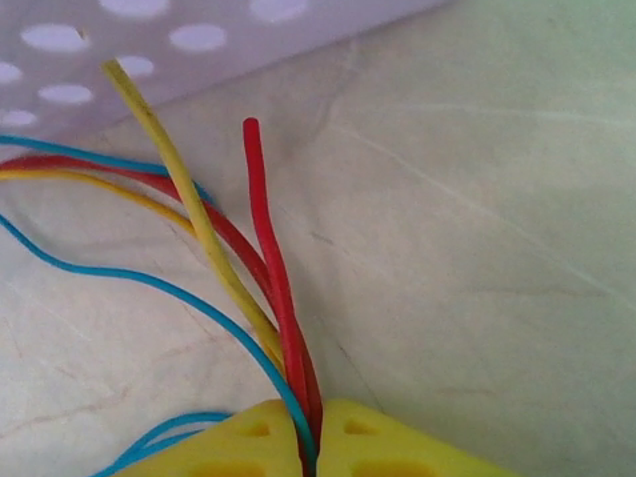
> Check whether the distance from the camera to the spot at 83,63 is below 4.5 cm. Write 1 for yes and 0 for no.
0
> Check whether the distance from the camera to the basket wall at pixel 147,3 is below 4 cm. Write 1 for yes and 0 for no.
0
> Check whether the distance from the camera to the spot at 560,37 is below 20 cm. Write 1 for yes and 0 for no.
1
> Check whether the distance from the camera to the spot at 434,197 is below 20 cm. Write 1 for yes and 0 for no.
1
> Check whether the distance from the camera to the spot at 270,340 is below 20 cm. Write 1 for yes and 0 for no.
1
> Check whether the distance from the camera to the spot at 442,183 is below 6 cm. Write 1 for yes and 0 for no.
0
